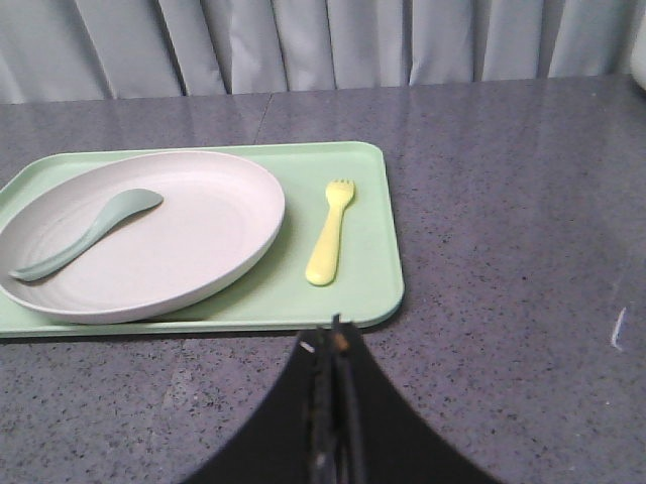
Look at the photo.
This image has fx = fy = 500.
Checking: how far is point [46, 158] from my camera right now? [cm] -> 55.1 centimeters
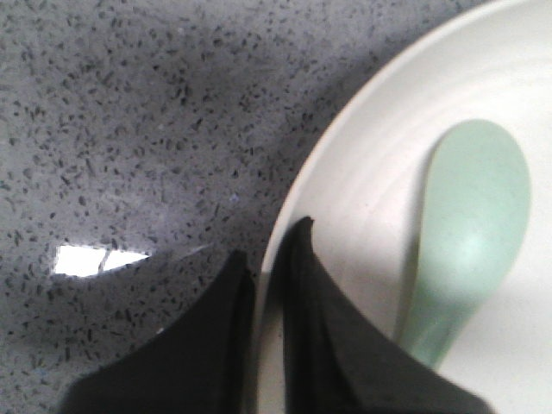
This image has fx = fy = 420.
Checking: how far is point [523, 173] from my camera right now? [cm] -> 15.0 centimeters
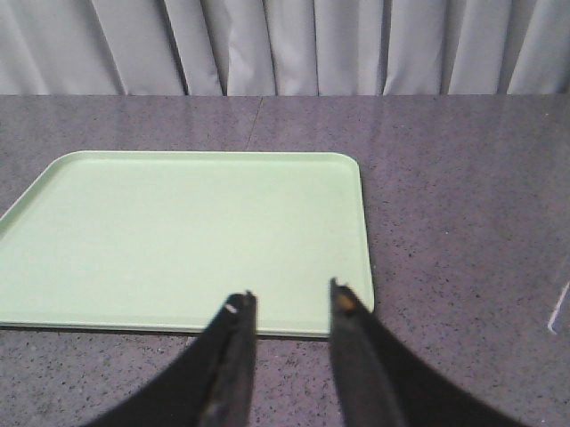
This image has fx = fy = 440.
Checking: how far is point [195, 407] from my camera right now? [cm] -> 6.6 centimeters
